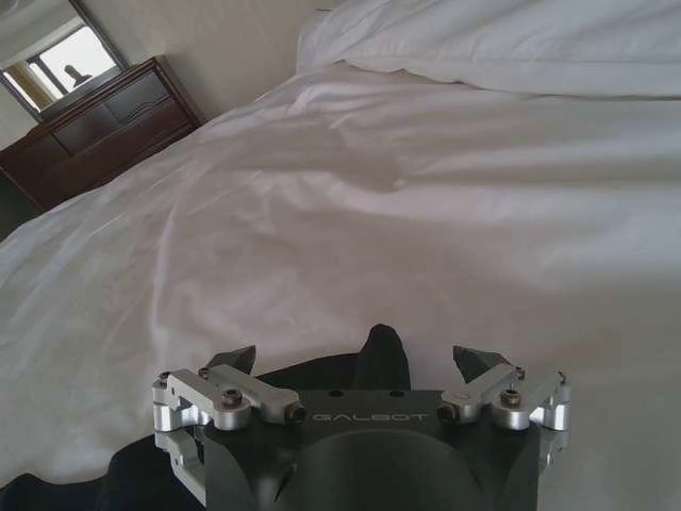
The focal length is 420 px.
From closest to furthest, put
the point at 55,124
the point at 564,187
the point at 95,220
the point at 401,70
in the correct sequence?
the point at 564,187, the point at 401,70, the point at 95,220, the point at 55,124

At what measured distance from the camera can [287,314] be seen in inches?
13.17

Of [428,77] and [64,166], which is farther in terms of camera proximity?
[64,166]

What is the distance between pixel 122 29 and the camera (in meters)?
2.688

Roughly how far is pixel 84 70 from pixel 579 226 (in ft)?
10.679

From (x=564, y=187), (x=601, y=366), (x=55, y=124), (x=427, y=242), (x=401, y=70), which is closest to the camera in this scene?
(x=601, y=366)

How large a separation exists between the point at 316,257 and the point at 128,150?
8.627 ft

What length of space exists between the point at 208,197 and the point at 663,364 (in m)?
0.544

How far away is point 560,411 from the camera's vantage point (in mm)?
139

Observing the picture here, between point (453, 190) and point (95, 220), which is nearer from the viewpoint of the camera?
point (453, 190)

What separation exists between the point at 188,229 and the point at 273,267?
20.4 centimetres

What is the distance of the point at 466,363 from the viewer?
0.582 ft

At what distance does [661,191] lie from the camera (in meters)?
0.221

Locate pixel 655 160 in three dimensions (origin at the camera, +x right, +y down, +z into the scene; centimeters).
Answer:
(18.8, -5.8, 24.3)

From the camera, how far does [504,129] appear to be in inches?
14.08

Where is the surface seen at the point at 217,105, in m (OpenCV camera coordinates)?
(-0.864, -1.116, 3.035)

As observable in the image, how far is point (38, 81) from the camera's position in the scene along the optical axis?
2.644 m

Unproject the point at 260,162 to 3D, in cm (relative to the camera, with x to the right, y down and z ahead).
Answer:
(-11.1, -14.2, 61.4)

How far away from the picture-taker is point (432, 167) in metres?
0.367

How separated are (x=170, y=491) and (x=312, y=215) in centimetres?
27.8

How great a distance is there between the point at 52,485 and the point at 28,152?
2.778m

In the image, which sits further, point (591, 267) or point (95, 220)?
point (95, 220)

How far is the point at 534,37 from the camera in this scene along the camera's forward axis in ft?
1.196
